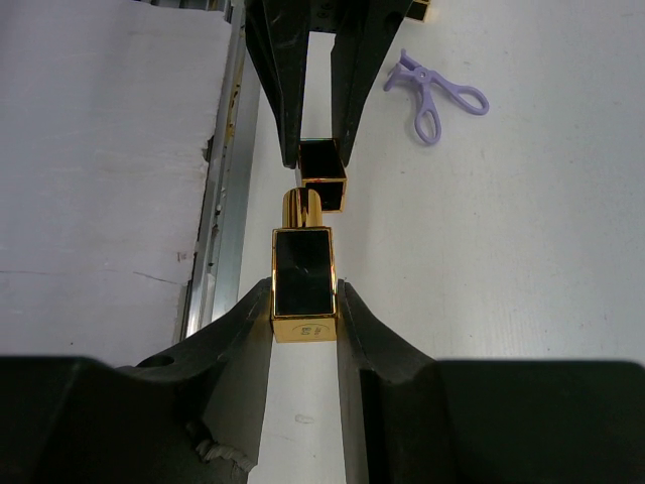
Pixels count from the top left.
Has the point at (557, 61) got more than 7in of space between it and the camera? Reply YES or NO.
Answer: YES
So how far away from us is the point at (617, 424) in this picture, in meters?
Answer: About 0.031m.
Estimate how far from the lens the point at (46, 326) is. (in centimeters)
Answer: Depth: 30.0cm.
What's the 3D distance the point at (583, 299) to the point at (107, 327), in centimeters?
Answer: It's about 38.0cm.
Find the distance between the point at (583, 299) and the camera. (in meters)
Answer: The camera is 0.321m from the point at (583, 299).
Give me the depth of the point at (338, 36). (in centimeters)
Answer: Close to 20.8cm.
